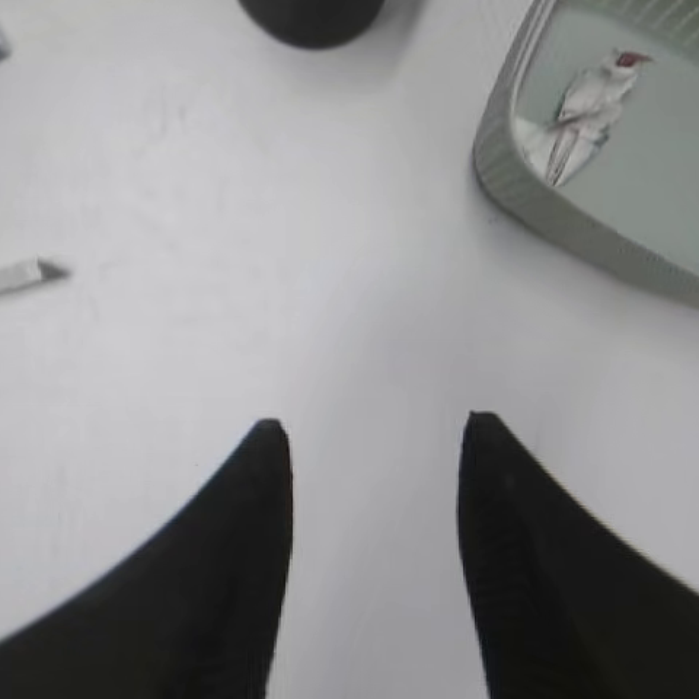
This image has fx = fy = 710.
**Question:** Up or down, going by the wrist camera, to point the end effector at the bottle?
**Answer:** Up.

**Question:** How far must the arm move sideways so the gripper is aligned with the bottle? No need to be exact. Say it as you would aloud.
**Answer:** Left: three centimetres.

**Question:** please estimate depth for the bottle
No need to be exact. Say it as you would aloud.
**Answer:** Thirty-four centimetres.

